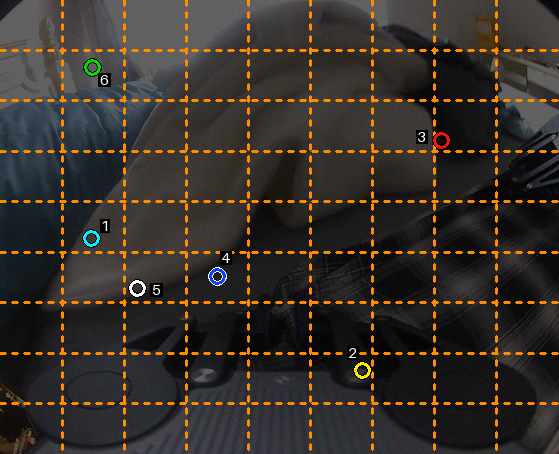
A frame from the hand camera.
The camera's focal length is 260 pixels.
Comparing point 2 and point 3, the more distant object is point 3.
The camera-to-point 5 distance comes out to 194 mm.
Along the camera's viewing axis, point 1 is 233 mm out.
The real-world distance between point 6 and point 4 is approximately 1433 mm.
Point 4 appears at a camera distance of 198 mm.
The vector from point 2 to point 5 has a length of 194 mm.
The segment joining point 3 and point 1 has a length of 416 mm.
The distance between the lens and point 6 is 852 mm.
